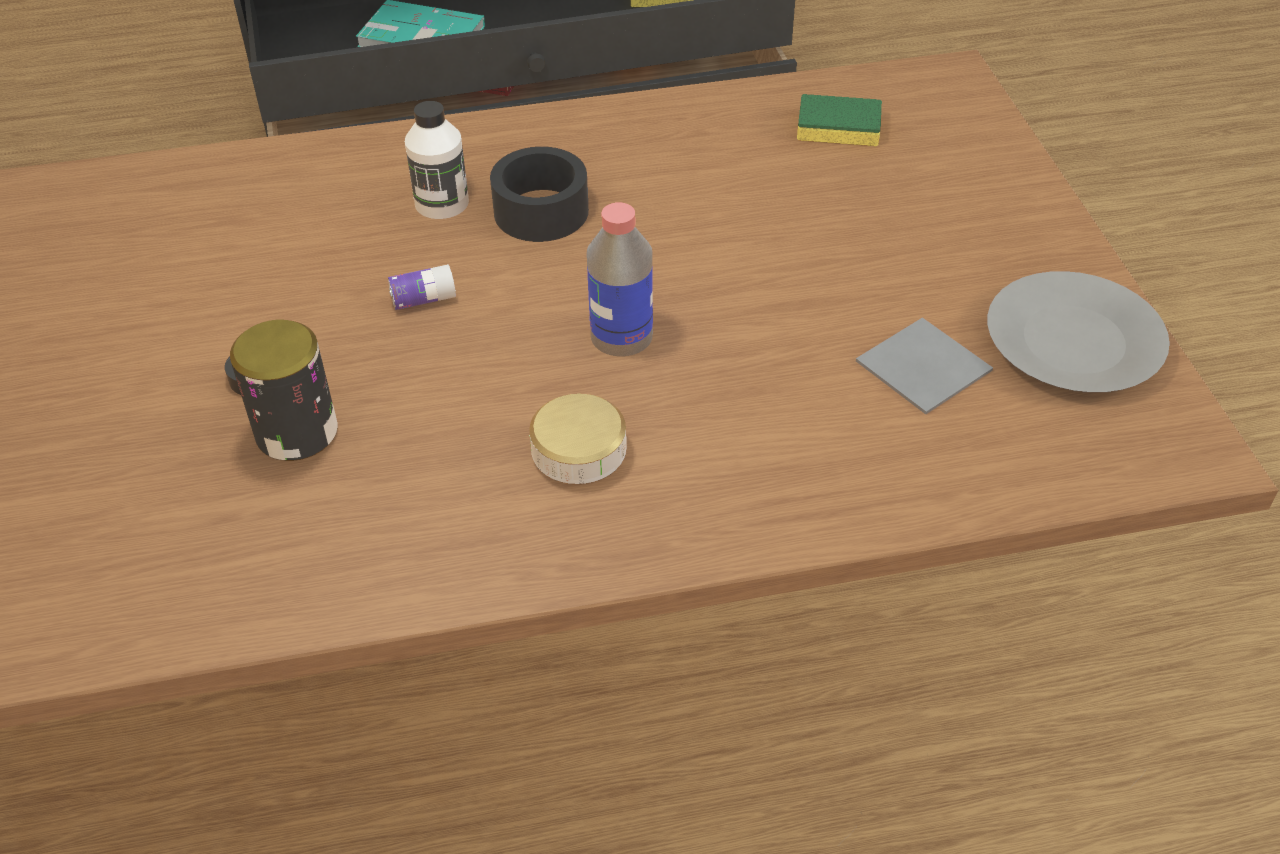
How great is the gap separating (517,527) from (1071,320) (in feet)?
1.908

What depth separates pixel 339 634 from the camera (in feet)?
3.655

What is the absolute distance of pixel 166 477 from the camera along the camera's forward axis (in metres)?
1.231

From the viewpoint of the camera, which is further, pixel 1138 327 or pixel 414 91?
pixel 414 91

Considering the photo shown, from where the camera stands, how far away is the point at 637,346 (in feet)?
4.354

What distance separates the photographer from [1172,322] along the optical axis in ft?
7.442

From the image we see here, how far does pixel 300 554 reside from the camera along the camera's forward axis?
1.170m

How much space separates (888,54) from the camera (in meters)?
2.825

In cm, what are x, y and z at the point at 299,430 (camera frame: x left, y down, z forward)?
(29.7, 0.3, 121.3)

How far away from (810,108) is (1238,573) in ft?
3.003

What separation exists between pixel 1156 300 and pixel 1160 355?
42.48 inches

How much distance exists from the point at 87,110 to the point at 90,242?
1.422 metres

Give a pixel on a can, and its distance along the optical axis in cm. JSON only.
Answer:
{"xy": [284, 389], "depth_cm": 117.5}

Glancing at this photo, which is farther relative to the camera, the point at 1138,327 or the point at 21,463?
the point at 1138,327

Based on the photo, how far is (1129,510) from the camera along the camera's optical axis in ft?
3.916

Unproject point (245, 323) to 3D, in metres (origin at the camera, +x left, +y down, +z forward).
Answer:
(0.388, -0.102, 1.368)

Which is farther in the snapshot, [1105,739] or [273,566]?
[1105,739]

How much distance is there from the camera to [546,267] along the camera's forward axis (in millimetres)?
1422

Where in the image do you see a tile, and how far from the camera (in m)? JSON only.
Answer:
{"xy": [924, 365], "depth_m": 1.312}
